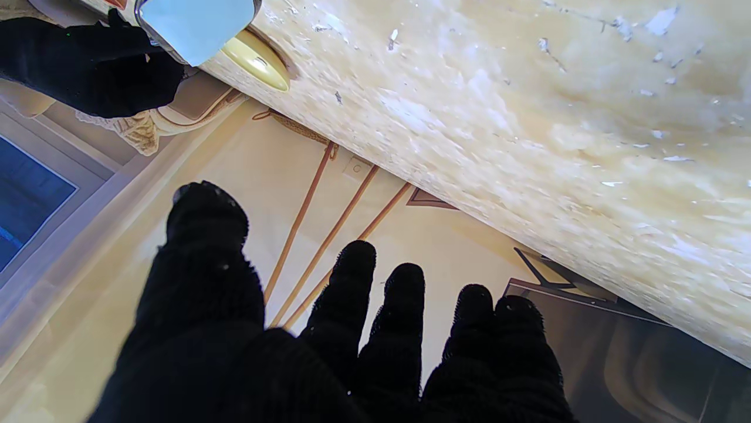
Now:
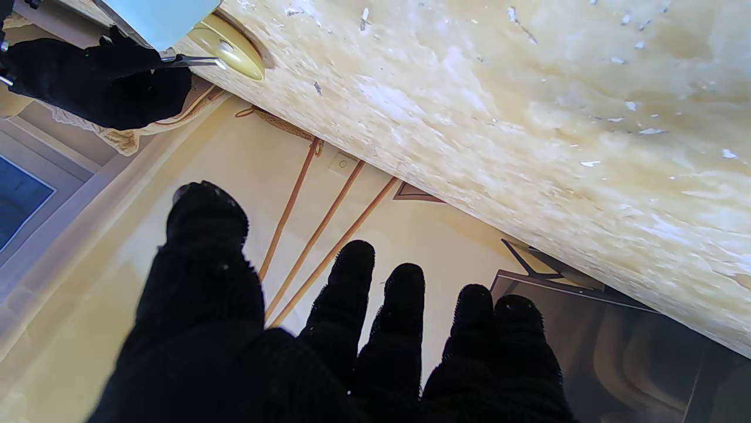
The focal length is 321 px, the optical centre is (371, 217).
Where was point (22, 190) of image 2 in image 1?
[46, 186]
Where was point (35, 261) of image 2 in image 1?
[57, 256]
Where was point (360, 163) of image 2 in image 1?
[374, 168]
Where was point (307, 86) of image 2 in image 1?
[327, 95]
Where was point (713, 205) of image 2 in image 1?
[734, 229]
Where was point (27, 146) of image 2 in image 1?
[52, 144]
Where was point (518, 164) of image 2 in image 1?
[538, 179]
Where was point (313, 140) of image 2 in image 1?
[328, 143]
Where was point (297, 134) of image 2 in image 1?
[313, 137]
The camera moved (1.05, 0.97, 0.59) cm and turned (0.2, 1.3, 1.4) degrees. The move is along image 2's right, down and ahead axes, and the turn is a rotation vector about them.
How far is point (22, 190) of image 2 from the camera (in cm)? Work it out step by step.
In image 1: (46, 186)
Lens distortion: too large to triangulate
Estimated depth ≈ 56.7 cm
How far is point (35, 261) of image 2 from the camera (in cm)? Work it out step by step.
In image 1: (57, 256)
Lens distortion: small
Without the rotation = (57, 256) rotated by (-0.2, -1.3, -1.4) degrees = (43, 266)
Parallax in x = 43 - 35 = 8 px, too small to triangulate
Estimated depth ≈ 53.8 cm
